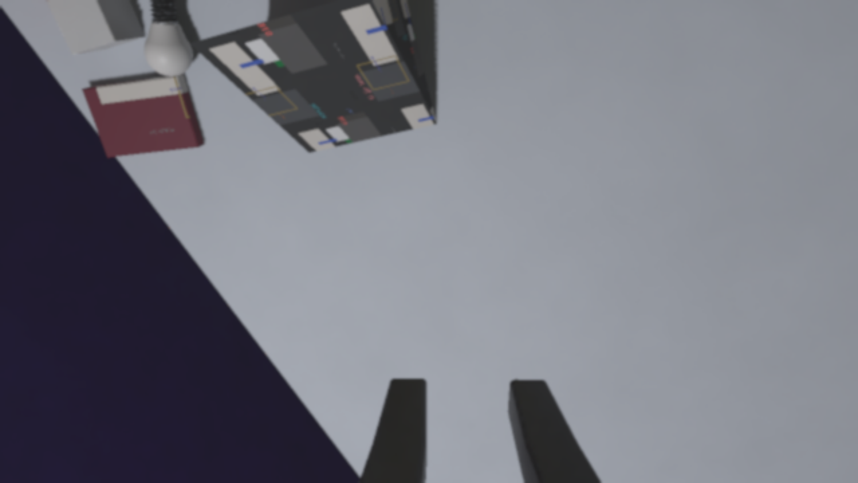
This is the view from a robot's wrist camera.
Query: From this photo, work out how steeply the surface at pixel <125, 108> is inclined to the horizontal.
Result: 0 deg
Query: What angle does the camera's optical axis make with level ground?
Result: 64 deg
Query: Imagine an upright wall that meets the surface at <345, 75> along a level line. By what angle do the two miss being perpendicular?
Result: 49 deg
